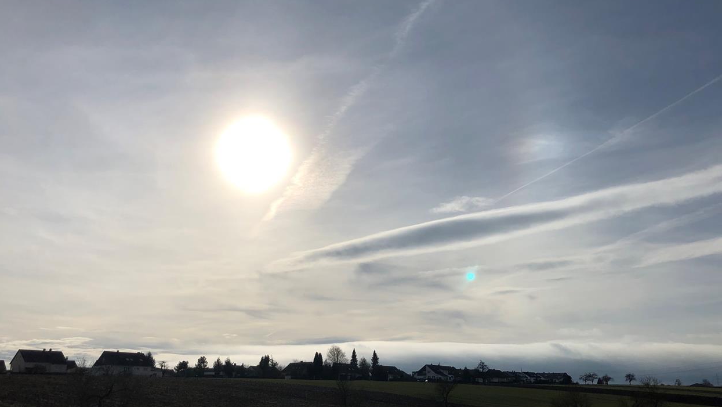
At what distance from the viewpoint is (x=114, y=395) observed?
60590 millimetres

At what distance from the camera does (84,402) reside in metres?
49.2

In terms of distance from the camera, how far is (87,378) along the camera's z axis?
52376mm

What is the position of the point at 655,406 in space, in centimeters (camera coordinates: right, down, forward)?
(4483, 3059, 7891)

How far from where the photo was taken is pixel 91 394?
50.2m

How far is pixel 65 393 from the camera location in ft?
238

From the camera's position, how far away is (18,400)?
70223mm

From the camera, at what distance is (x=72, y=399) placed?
182 feet

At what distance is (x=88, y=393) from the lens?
49751mm

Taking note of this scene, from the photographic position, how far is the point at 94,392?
51.7 meters
